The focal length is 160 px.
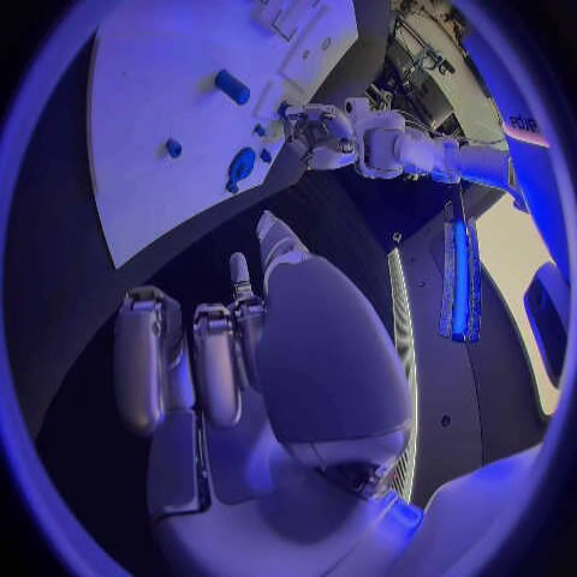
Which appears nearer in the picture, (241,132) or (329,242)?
(241,132)

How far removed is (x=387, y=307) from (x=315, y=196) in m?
1.487

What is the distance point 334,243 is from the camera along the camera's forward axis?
1594 mm

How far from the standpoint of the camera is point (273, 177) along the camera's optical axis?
1.576 ft

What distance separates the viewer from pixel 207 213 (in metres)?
0.309

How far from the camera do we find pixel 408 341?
5.016ft

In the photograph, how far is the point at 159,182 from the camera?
139 millimetres

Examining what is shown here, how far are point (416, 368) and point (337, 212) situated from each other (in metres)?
1.754

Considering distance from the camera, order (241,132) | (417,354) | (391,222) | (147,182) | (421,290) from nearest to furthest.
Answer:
(147,182)
(241,132)
(417,354)
(421,290)
(391,222)

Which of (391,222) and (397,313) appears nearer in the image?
(397,313)

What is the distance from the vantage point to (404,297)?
193.1 cm

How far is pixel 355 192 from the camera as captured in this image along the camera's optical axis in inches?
96.22

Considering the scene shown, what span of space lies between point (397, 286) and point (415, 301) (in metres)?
0.463

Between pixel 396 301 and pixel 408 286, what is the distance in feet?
0.850

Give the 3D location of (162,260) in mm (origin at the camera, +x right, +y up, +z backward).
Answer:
(-239, 44, -267)

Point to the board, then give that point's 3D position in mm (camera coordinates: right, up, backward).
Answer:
[156,144], at (-120, 109, -102)

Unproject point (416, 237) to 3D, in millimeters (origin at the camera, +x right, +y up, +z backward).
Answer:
(2411, 740, -2298)

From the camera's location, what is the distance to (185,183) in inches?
7.22
